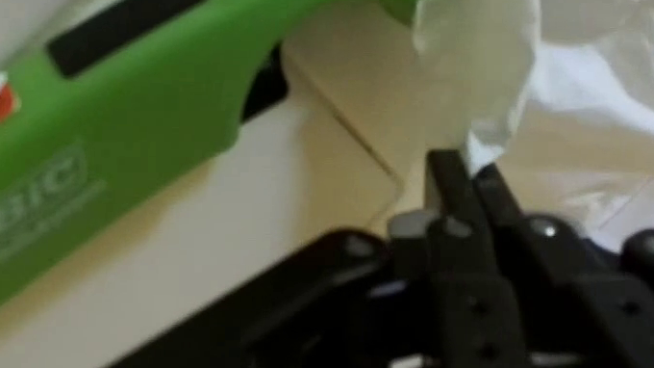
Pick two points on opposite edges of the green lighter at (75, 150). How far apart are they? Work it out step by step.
Real size ≈ 3.5 cm
Endpoints: (13, 64), (122, 215)
Apparent size = sqrt((122 - 13)^2 + (215 - 64)^2) = 186 px
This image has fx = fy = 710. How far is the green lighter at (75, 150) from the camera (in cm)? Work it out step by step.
Distance = focal length * real size / apparent size = 710 * 3.5 / 186 = 13.4 cm
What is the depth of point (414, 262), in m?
0.125
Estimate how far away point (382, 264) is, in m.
0.118
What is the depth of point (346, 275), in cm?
11.2
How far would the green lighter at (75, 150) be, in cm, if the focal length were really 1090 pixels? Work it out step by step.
Distance = focal length * real size / apparent size = 1090 * 3.5 / 186 = 20.5 cm
